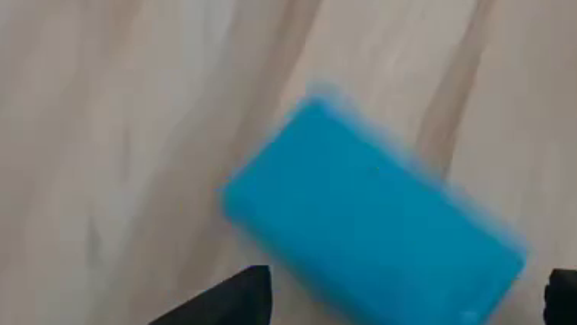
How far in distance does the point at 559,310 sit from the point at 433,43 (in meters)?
0.075

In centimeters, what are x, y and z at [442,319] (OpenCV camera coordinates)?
(3.1, 3.2, 9.6)

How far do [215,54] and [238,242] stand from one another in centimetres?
5.0

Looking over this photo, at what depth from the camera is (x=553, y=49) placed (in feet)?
0.417

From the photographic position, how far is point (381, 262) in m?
0.100

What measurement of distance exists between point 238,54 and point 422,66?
0.157 ft

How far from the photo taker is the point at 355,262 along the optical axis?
0.100 metres

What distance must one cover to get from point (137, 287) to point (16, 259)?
29 millimetres

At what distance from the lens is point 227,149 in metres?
0.125

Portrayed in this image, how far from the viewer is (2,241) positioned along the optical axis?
12.2 cm

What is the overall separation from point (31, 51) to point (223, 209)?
6.6cm

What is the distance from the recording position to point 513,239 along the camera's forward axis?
0.366ft

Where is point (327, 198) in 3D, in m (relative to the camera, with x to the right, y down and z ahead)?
(0.009, 0.008, 0.105)

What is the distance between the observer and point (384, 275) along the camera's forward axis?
0.099m

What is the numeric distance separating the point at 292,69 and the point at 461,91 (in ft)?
0.144

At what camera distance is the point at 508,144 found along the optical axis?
0.119 metres

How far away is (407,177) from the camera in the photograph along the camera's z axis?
0.346 ft

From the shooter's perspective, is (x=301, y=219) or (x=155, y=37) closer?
(x=301, y=219)

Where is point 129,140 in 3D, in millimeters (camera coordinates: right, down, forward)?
(-38, -5, 128)

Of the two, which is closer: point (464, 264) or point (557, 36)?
point (464, 264)

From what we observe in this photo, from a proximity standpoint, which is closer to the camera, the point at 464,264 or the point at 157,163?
the point at 464,264
